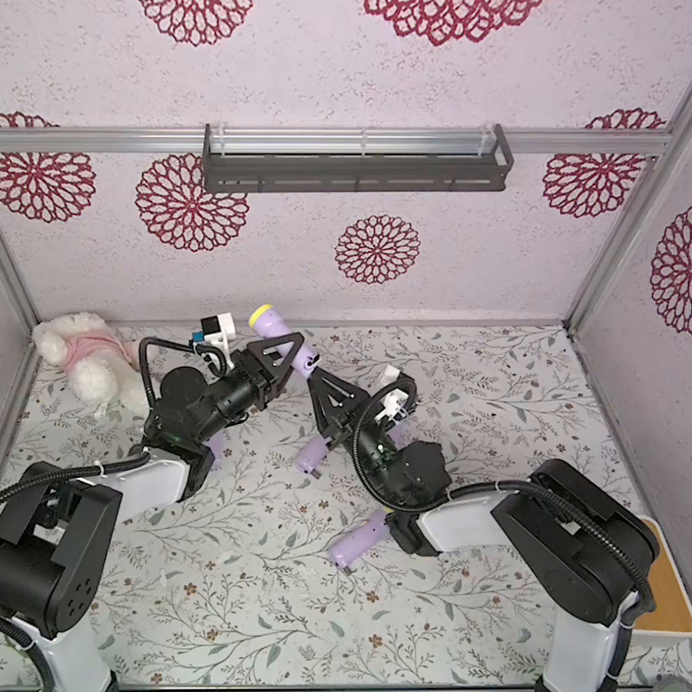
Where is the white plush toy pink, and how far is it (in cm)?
(105, 367), 93.3 cm
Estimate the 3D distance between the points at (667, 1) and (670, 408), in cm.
62.9
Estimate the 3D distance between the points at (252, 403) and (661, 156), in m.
0.810
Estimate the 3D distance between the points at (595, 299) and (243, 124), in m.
0.806
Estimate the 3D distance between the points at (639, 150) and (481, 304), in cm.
40.2
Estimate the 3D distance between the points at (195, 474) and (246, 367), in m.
0.152
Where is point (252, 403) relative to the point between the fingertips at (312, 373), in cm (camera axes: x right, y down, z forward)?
-8.4, 4.1, -3.2
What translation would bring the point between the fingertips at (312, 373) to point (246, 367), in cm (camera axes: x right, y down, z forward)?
-9.1, -0.7, -5.7
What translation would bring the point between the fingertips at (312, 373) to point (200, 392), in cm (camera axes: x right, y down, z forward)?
-14.2, 2.4, -12.4
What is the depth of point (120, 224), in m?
1.082
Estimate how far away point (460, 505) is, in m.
0.654
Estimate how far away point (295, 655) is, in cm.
81.9
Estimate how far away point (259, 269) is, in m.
1.174
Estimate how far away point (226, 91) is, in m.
0.899
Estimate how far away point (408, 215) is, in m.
1.079
